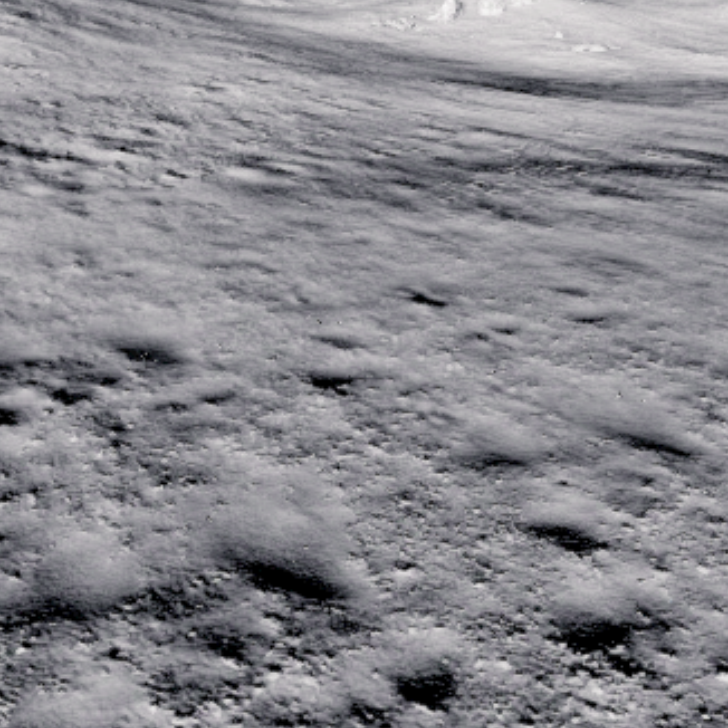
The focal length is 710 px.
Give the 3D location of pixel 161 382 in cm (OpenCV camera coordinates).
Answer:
(-229, 20, 816)

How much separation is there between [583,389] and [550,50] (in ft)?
184

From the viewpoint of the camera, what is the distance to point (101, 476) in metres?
6.62

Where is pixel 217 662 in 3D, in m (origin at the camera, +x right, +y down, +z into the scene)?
(-0.98, 2.00, 4.91)

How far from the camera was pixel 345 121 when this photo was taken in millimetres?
23073

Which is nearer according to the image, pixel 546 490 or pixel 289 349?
pixel 546 490

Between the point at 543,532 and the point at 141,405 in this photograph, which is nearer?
the point at 543,532

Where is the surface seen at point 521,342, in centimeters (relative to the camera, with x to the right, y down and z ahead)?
(209, -30, 944)

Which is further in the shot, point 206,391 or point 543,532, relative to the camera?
point 206,391

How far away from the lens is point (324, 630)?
5.17m

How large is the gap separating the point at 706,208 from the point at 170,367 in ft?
42.4

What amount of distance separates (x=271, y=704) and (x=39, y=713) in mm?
1425

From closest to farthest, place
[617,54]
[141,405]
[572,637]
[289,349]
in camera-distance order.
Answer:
1. [572,637]
2. [141,405]
3. [289,349]
4. [617,54]

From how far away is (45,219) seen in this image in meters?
13.2

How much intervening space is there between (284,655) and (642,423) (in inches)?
187

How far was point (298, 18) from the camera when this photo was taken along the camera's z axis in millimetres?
61330

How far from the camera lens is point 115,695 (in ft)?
15.3

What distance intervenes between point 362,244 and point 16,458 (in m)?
7.39

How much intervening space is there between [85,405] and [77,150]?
12.4m

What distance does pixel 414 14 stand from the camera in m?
65.2

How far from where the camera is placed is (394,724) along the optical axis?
4555 millimetres

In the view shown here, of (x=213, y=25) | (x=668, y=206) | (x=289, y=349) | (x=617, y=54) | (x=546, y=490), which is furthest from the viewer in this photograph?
(x=617, y=54)

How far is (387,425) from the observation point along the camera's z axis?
7564mm
